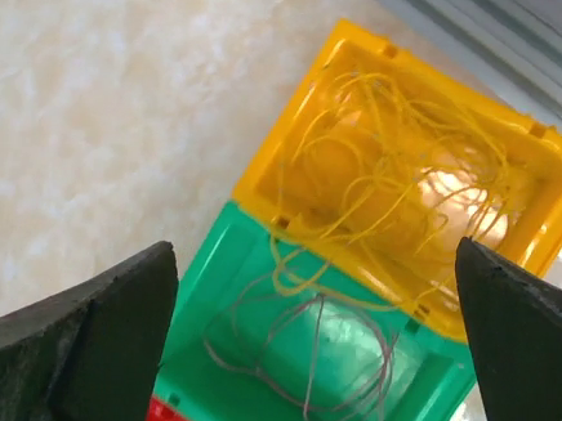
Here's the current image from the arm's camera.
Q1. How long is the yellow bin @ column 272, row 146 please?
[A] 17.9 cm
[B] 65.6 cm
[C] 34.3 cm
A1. [A]

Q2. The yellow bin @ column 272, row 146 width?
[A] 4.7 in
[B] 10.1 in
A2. [A]

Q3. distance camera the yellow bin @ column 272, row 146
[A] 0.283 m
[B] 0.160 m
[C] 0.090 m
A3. [A]

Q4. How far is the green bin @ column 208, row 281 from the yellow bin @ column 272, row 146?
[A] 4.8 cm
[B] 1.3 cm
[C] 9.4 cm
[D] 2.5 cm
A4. [C]

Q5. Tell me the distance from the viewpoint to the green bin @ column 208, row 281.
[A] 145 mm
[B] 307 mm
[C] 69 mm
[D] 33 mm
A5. [B]

